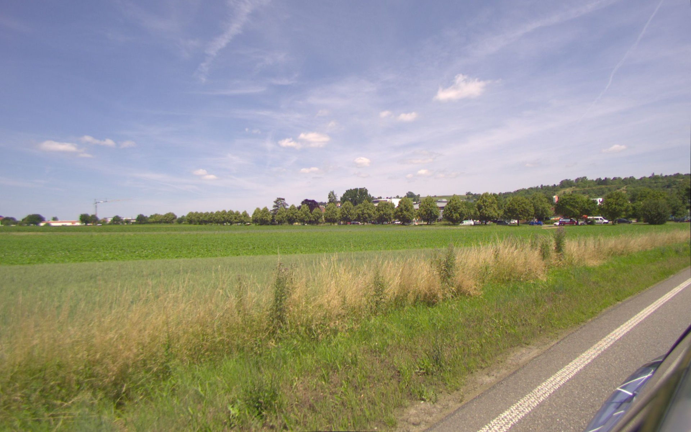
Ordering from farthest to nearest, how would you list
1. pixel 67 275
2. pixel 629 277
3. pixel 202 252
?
pixel 202 252 → pixel 67 275 → pixel 629 277

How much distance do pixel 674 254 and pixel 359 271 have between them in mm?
10839

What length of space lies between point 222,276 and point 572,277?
915 centimetres

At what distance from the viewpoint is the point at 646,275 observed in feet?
27.6

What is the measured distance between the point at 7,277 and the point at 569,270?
55.0 ft

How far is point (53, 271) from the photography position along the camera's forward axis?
41.8ft

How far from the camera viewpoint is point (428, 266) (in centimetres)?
798

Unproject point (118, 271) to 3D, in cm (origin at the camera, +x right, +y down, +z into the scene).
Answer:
(-801, 207, 1287)

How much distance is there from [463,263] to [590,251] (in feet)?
18.0

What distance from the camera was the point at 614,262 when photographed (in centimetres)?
990

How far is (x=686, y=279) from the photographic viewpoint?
319 inches

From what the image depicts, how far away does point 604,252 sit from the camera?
11834 millimetres

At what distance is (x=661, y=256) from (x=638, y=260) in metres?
2.11

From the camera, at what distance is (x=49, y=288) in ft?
29.4

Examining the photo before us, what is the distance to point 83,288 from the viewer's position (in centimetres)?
901

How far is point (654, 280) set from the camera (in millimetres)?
7860

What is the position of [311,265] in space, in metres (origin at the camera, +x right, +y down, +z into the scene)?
(-1.22, 2.09, 14.63)

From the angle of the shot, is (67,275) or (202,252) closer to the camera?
(67,275)

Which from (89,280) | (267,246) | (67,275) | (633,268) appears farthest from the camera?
(267,246)

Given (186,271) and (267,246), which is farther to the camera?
(267,246)

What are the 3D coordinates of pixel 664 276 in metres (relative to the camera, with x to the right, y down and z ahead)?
(7.68, 1.48, 8.49)

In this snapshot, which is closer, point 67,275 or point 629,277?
point 629,277

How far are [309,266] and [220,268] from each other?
10.7 ft
